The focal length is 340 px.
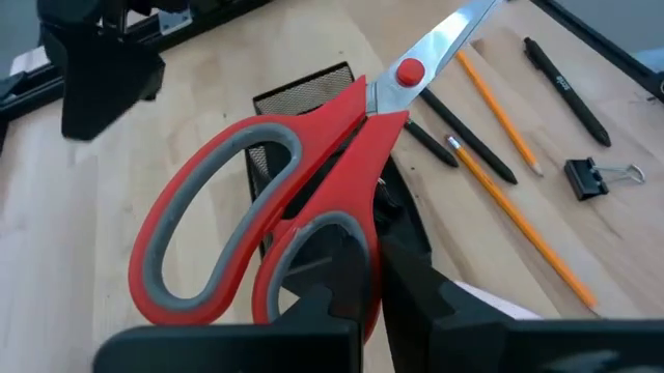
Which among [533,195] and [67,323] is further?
[67,323]

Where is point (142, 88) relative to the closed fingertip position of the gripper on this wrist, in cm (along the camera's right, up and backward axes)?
(-12.2, 7.8, -8.5)

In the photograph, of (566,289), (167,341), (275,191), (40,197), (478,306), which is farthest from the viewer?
(40,197)

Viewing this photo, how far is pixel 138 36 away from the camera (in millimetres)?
511

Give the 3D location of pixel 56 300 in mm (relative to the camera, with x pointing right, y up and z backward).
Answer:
(-281, -113, -335)

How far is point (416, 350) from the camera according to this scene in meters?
0.065

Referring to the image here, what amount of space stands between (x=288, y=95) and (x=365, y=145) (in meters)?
0.258

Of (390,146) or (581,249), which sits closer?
(390,146)

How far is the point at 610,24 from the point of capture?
13.66 inches

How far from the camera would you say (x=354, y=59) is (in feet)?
1.321

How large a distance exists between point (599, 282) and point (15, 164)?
67.2 cm

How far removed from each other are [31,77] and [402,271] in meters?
0.694

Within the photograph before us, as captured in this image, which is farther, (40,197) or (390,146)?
(40,197)

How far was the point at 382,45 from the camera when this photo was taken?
0.404 m

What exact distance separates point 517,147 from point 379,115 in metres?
0.249

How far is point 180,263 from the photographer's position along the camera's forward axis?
32.4cm

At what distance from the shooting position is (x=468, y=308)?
0.062 meters

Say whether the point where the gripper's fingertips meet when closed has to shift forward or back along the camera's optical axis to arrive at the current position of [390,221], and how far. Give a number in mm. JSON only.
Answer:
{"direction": "forward", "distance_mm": 180}

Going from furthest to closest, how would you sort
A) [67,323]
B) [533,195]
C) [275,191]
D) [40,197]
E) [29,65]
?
[29,65], [40,197], [67,323], [533,195], [275,191]

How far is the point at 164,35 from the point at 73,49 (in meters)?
0.369

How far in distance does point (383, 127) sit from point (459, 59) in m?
0.314

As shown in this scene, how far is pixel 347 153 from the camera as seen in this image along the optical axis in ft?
0.321

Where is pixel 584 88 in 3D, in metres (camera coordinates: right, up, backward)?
(0.237, 0.096, -0.315)

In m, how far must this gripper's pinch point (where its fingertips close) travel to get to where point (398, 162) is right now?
0.223

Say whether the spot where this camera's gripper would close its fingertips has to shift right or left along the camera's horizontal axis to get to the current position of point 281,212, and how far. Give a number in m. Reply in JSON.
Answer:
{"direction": "left", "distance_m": 0.025}

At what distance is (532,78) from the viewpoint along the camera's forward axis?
1.093 feet

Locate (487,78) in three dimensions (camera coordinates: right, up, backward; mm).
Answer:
(158, 116, -346)
